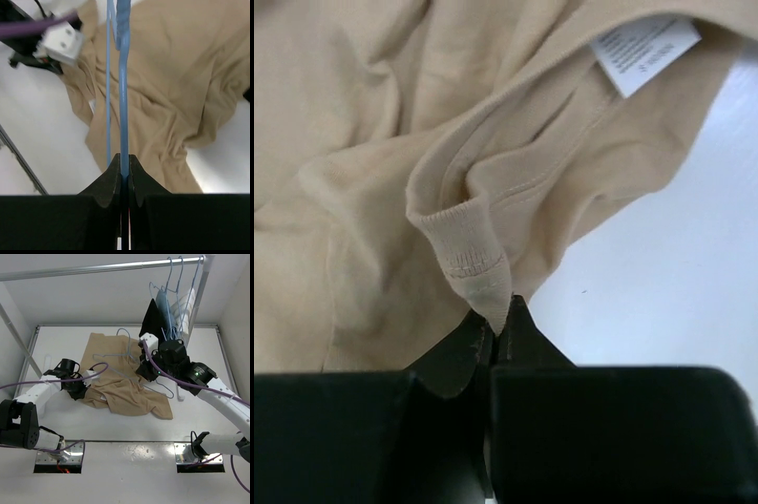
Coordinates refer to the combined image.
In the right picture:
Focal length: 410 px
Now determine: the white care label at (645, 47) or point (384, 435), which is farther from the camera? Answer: the white care label at (645, 47)
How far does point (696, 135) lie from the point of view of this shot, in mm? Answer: ~162 mm
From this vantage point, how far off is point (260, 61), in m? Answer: ~0.16 m
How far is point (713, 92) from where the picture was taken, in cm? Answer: ~16 cm
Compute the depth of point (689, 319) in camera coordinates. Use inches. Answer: ~8 in
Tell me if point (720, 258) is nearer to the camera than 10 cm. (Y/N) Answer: N
